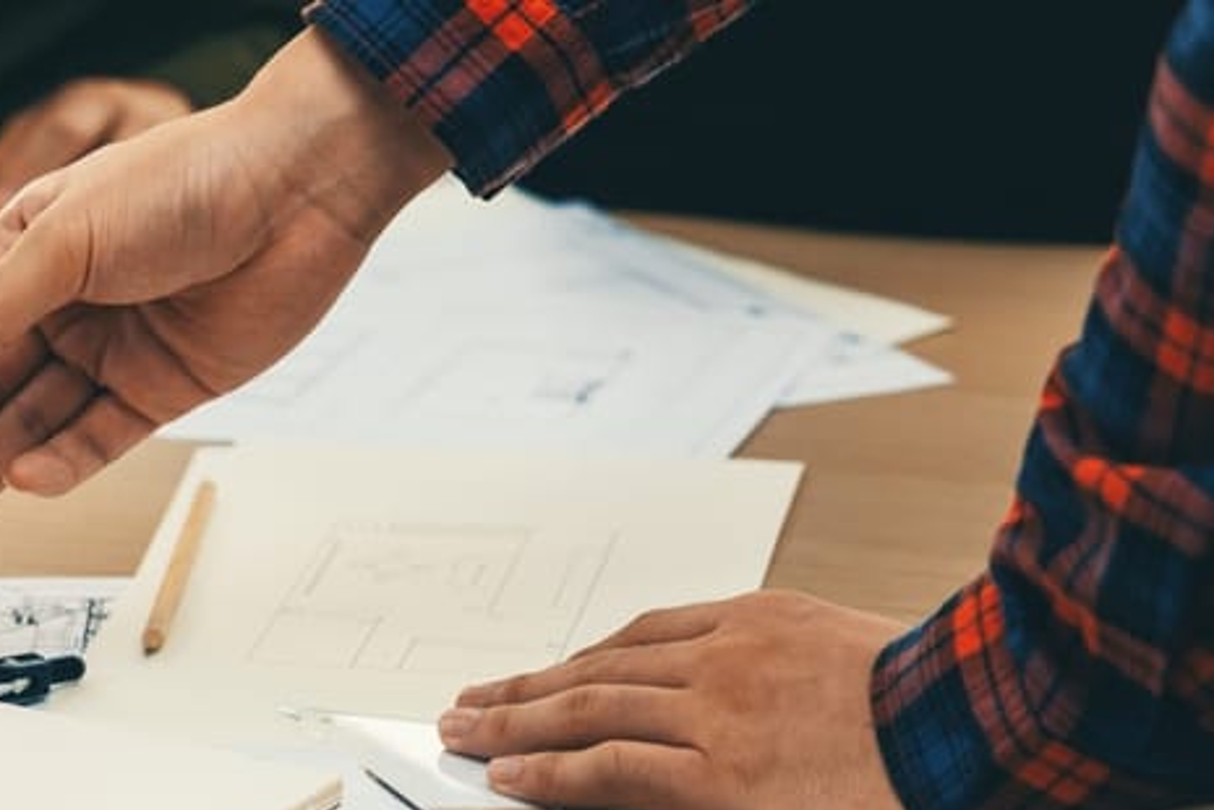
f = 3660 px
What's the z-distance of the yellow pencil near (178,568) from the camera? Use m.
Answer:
approx. 1.32 meters
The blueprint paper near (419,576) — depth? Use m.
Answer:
approx. 1.32 meters
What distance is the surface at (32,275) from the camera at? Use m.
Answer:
approx. 1.25 meters
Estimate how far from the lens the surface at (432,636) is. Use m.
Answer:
approx. 1.27 meters
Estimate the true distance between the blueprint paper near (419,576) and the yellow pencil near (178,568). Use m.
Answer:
approx. 0.09 meters
